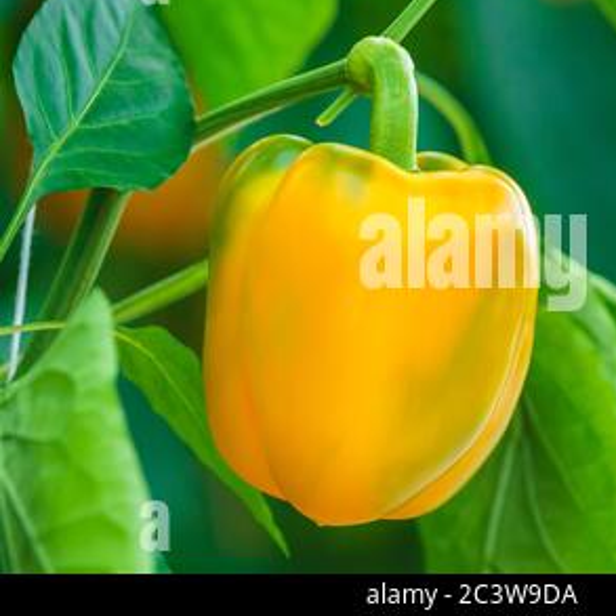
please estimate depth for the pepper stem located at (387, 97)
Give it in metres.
about 0.719 m
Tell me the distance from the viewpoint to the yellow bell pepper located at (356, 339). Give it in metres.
about 0.710 m
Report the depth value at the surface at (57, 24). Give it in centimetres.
about 74.4 cm
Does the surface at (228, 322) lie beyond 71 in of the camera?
no
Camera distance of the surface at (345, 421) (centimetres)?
about 71.3 cm
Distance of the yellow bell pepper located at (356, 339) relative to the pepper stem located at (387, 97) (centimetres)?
about 5.9 cm
